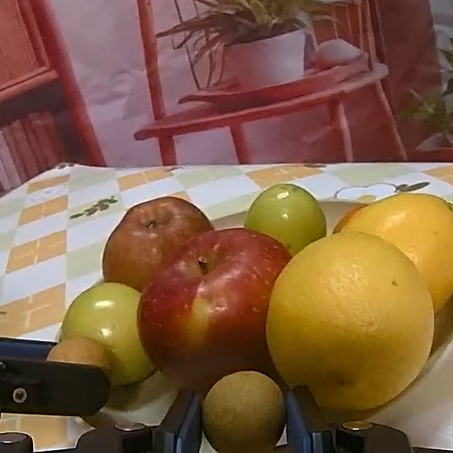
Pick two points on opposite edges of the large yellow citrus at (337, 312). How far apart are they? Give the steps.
Real span ≈ 5.3 cm
Edges: (281, 274), (420, 368)
Span in the image = √((420 - 281)² + (368 - 274)²) = 168 px
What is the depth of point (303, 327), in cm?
16.3
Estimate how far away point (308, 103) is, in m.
0.930
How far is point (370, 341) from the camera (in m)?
0.154
